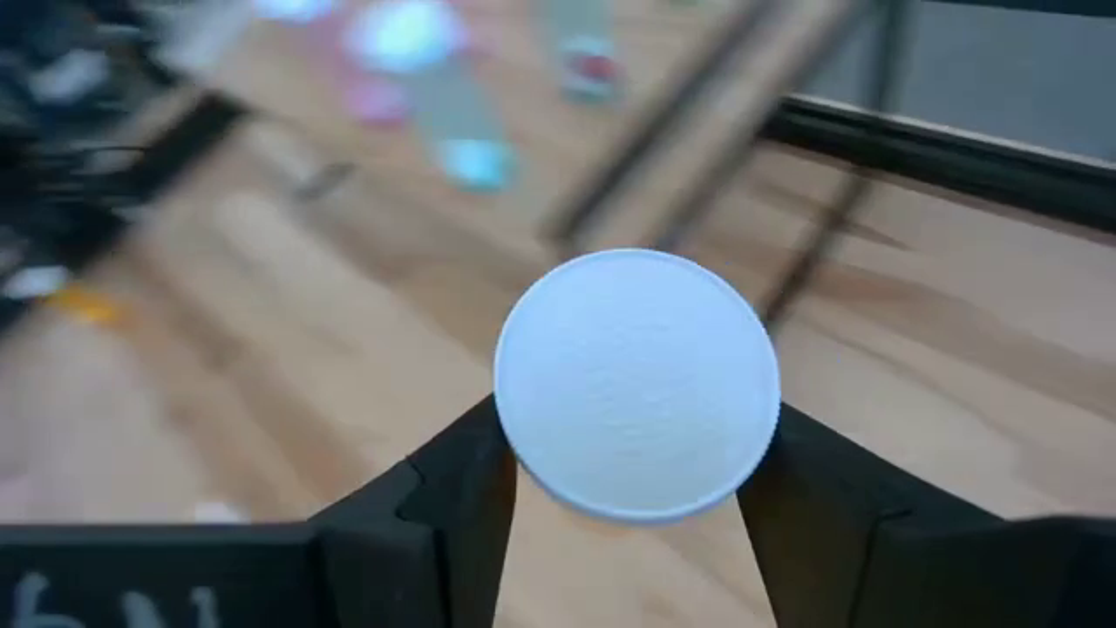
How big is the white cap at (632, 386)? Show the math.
True span ≈ 4.5 cm
Endpoints: (494, 386), (778, 386)
Span in pixels = 778 - 494 = 284 px
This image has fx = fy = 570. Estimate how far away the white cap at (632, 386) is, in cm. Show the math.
Distance from the camera = focal length × true span / span in pixels = 570 × 4.5 / 284 = 9.0 cm
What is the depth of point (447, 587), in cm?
6.9
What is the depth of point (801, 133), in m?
0.362
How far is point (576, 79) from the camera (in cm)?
22.9
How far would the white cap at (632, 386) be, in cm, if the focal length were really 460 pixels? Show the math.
Distance from the camera = focal length × true span / span in pixels = 460 × 4.5 / 284 = 7.3 cm
